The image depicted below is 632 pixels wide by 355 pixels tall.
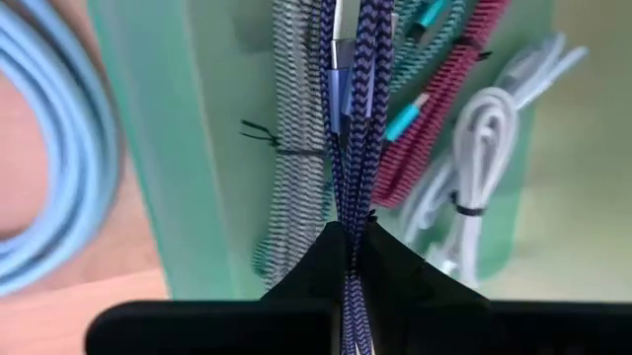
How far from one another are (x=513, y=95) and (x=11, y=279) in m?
0.249

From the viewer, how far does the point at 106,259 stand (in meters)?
0.155

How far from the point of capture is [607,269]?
225 mm

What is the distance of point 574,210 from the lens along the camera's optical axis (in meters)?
0.196

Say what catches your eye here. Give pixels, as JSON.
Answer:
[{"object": "tied white cable", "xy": [478, 148]}, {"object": "blue-and-black braided USB cable", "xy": [355, 118]}, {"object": "red braided cable", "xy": [434, 108]}, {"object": "grey braided cable", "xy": [294, 144]}]

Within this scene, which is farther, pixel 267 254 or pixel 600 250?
pixel 600 250

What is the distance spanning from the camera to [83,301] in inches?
6.31

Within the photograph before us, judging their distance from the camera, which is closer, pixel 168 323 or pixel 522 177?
pixel 168 323

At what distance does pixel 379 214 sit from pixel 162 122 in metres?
0.112

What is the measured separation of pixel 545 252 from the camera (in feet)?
0.680

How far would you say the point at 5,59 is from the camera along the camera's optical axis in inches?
4.66

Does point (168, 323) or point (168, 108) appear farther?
point (168, 108)

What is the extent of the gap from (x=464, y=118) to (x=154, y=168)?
14.3 centimetres

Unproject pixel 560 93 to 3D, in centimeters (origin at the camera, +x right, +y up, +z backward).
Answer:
(13.1, 4.6, -17.0)

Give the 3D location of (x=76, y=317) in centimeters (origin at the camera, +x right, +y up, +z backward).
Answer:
(-12.4, -7.2, -16.2)

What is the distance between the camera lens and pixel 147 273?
161mm

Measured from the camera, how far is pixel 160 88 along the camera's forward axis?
0.133m
